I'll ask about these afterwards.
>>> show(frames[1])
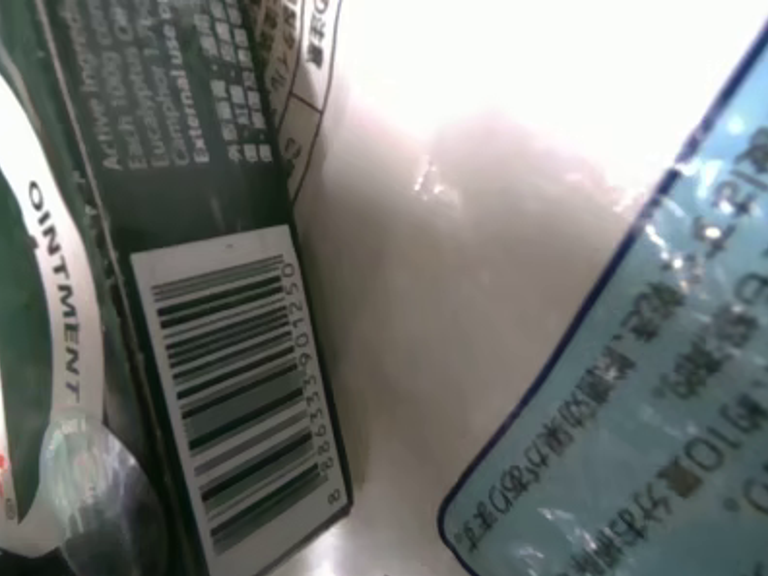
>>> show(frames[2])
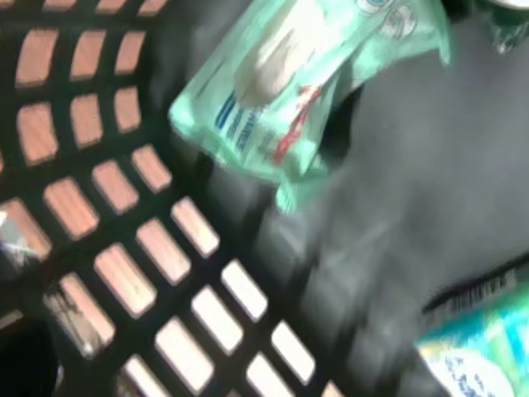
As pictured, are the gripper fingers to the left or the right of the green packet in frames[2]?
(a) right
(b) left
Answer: (b)
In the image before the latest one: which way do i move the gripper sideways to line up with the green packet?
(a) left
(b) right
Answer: (a)
